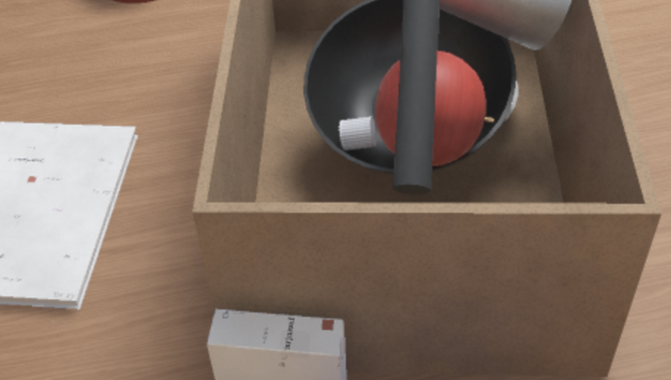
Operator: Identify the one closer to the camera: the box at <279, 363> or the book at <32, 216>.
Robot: The box is in front.
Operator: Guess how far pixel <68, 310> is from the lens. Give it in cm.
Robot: Maybe 68.8 cm.
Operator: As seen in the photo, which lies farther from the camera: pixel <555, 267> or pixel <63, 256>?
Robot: Pixel <63, 256> sits farther back.
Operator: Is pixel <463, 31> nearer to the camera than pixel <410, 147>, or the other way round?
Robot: Pixel <410, 147> is closer.
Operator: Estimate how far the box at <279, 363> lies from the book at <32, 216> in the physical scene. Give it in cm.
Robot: roughly 27.5 cm
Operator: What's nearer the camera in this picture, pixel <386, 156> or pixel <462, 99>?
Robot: That would be pixel <462, 99>.
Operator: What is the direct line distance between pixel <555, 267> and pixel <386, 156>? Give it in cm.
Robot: Straight line: 22.0 cm.
